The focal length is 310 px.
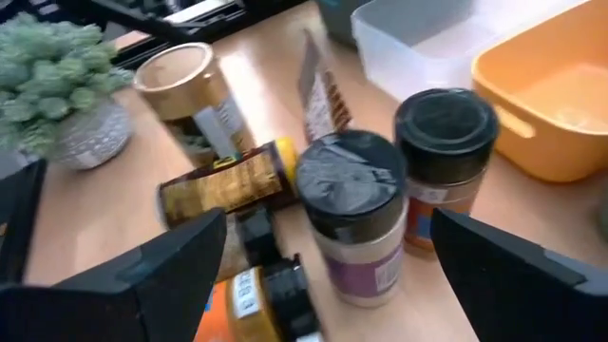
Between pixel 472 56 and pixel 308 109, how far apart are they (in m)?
0.146

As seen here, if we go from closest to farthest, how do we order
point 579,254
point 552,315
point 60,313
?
point 60,313
point 552,315
point 579,254

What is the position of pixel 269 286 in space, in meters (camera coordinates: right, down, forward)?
(-0.018, 0.063, 0.169)

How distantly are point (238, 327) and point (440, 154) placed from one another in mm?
129

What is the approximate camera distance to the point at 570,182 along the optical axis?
212 mm

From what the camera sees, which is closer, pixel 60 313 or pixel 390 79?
pixel 60 313

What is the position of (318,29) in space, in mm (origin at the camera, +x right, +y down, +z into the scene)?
(22, -200, 431)

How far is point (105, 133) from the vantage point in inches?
12.66

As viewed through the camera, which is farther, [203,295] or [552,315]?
[203,295]

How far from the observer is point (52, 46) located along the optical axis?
0.277 m

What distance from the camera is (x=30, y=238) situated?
299mm

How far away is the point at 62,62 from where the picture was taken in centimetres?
27.5

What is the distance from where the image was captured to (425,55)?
33.7 cm

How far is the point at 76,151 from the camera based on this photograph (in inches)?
12.15

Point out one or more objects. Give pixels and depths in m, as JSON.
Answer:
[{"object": "brown-orange packet", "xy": [318, 90], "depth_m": 0.182}, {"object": "gold-lidded jar", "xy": [186, 81], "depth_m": 0.198}]

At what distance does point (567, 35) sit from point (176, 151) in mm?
375

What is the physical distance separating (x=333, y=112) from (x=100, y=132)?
10.04 inches

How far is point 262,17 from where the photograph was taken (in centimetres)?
49.4
